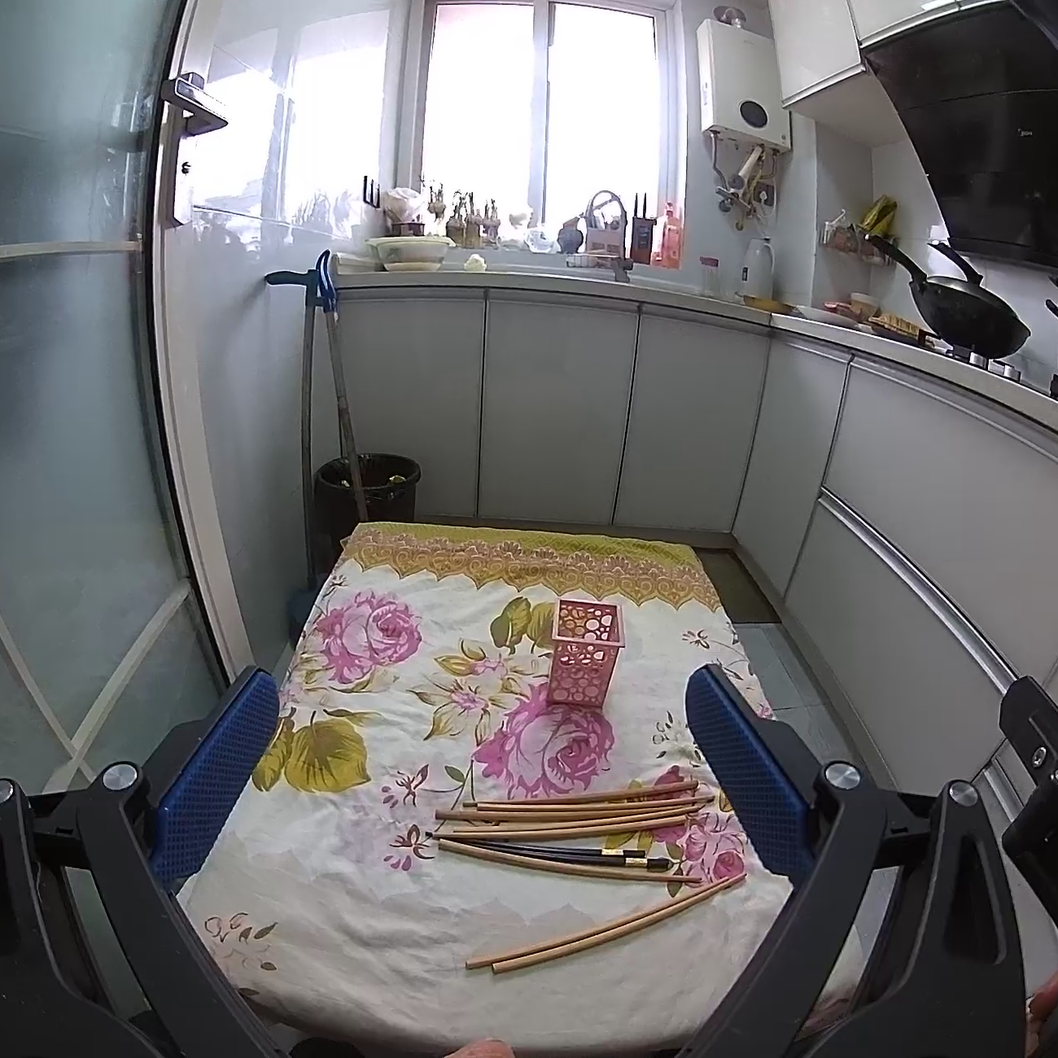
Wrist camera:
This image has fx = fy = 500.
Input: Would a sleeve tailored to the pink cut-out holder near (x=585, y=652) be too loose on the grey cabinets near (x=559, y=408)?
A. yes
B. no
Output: B
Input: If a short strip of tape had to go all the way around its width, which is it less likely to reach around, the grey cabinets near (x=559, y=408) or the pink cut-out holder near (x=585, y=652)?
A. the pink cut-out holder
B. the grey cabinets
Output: B
